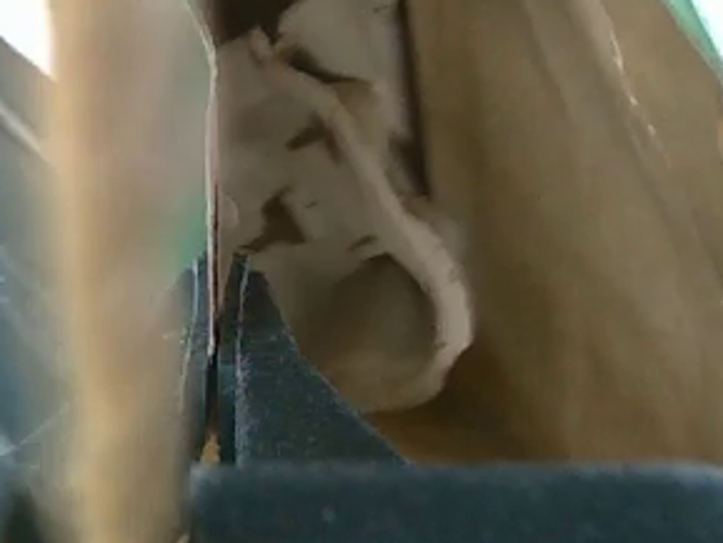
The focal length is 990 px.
How far does the camera sit from pixel (x=26, y=131)? (Unit: millimetres) Number only. 417
Checking: how far is pixel (x=31, y=11) from my camera right now? (Unit: millimetres) Number only. 396
Determine whether pixel (x=311, y=436) is positioned farther from the camera than pixel (x=21, y=246). No
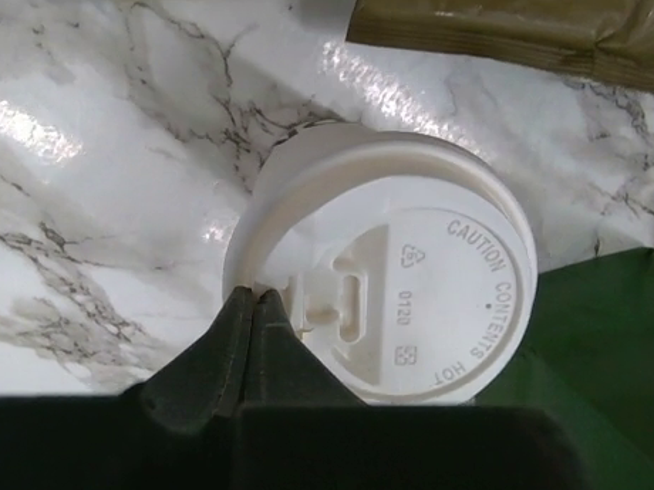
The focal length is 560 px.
How far does the camera sit from pixel (x=3, y=142)? (Unit: millimetres) Number only. 218
Checking: how far is pixel (x=350, y=159) from my camera right now? (Unit: millimetres) Number only. 143
Determine whether pixel (x=488, y=189) is positioned farther from the camera than pixel (x=566, y=117). No
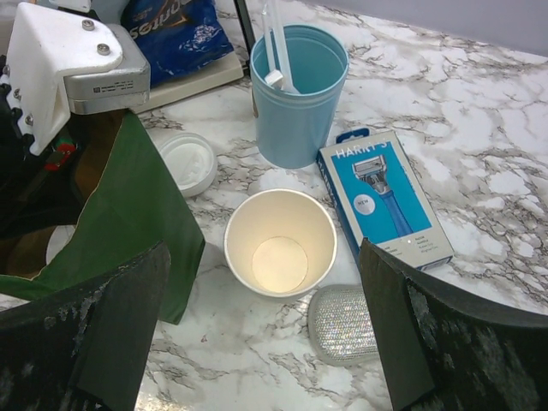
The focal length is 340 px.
How far does the camera sit from pixel (x=326, y=170)? (Unit: millimetres) Number only. 456
Checking: how far is pixel (x=57, y=344) from my camera right now? (Unit: millimetres) Number only. 75
Determine whether pixel (x=222, y=239) is positioned farther from the camera than pixel (x=170, y=305). Yes
